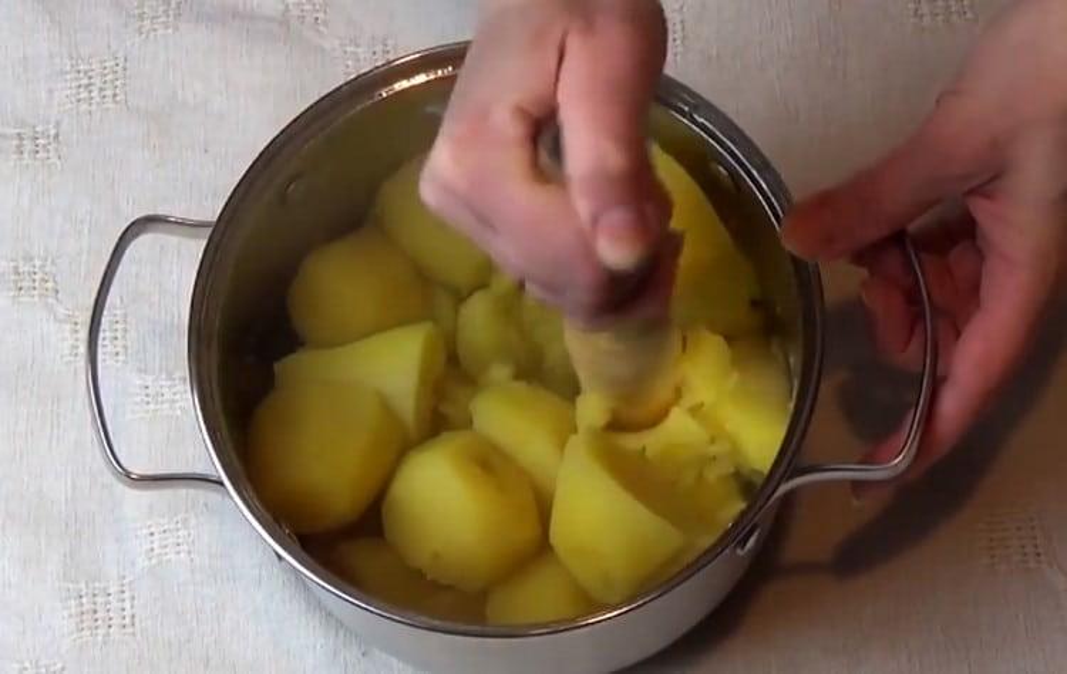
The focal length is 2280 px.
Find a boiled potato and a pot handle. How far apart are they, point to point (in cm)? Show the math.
Boiled potato: at (707, 260), depth ≈ 77.1 cm
Pot handle: at (94, 354), depth ≈ 74.1 cm
Difference across the image ≈ 20.4 cm
Depth difference = 77.1 − 74.1 = 3.0 cm
Distance = √(difference across the image² + depth difference²) = √(20.4² + 3.0²) = 20.6 cm
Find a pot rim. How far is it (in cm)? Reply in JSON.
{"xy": [434, 71], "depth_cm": 79.0}
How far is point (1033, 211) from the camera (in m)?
0.730
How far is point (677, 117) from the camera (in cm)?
77.7
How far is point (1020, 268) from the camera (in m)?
0.737
